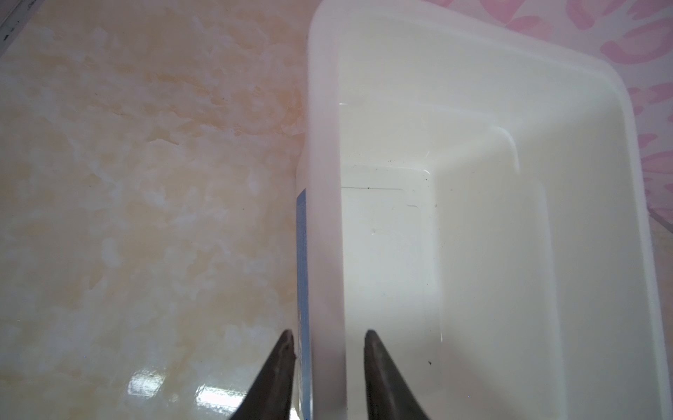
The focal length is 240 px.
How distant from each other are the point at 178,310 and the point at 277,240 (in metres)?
0.108

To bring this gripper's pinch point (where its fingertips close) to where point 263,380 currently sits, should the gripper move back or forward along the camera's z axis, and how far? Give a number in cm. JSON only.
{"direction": "back", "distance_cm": 2.5}

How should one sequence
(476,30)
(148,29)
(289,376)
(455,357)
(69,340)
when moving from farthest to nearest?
(455,357) > (148,29) > (69,340) > (476,30) > (289,376)

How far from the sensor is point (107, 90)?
0.218 meters

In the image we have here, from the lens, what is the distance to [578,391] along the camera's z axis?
0.187 metres

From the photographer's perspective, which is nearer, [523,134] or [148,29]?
[523,134]

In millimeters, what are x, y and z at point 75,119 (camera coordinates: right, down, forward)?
(-224, -75, 209)

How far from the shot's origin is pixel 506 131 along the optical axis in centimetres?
21.2

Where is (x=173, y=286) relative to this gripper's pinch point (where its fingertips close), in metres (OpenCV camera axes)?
(-0.144, 0.017, 0.127)

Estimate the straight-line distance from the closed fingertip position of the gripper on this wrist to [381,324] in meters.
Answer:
0.207

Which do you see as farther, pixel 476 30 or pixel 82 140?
pixel 82 140

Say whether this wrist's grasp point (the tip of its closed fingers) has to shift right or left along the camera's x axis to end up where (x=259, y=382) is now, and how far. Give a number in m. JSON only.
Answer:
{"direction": "left", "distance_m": 0.019}

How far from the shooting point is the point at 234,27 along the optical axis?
25.9 centimetres

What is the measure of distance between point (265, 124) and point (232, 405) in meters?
0.267

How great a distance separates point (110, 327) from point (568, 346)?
390mm

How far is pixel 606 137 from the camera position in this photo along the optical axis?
0.550 feet

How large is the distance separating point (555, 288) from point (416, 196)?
0.501ft

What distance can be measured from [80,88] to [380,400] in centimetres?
31.9

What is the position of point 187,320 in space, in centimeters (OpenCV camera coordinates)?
(-13.2, 9.8, 22.2)

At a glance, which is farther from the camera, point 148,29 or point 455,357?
point 455,357

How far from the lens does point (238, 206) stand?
0.243 metres

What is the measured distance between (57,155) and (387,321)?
0.357 m

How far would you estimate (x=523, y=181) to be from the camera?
0.719ft

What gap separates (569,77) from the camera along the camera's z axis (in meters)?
0.152

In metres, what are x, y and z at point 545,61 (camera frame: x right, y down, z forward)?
(0.131, -0.083, 0.141)

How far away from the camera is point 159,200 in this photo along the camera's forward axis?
223mm

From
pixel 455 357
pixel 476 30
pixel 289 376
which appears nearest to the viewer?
pixel 289 376
